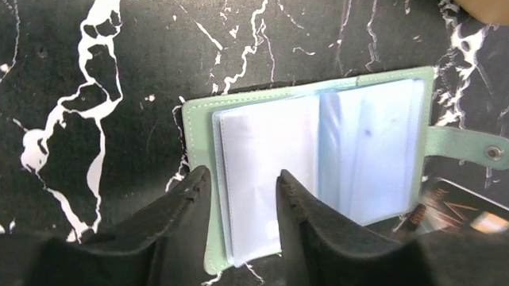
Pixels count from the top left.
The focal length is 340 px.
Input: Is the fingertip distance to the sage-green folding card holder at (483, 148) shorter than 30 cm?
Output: Yes
